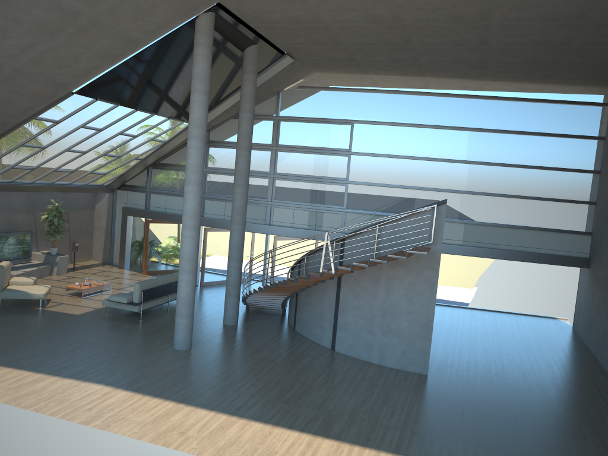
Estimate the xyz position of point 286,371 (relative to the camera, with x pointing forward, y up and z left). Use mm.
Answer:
(10352, -2819, 344)

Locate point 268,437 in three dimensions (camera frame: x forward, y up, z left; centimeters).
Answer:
(761, -303, 52)

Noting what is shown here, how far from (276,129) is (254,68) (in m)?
4.08

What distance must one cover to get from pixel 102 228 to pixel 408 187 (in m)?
11.8

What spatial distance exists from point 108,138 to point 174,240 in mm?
5420

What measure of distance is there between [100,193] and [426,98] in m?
12.6

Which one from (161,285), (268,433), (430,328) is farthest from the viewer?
(161,285)

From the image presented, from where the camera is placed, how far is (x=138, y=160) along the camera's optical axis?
17.7 meters

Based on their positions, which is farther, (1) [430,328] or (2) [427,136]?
(2) [427,136]

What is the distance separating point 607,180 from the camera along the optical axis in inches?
561

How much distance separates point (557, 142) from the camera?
50.2 feet

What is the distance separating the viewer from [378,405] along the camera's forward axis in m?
9.11

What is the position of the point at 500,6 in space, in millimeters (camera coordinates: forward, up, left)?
(9336, 3932, -3479)

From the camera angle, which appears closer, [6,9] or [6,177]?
[6,9]

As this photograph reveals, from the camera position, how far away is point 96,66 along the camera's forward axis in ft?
35.9

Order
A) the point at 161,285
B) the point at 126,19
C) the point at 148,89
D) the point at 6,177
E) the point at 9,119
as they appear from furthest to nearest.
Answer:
the point at 6,177 → the point at 161,285 → the point at 148,89 → the point at 9,119 → the point at 126,19

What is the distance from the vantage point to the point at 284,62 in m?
14.3

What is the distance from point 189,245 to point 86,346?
2.93 m

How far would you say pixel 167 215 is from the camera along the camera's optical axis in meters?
18.2

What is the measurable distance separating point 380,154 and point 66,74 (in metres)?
8.94

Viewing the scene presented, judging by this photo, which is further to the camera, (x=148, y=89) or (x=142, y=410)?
(x=148, y=89)

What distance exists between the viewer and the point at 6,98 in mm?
10779

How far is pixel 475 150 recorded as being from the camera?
15642 millimetres
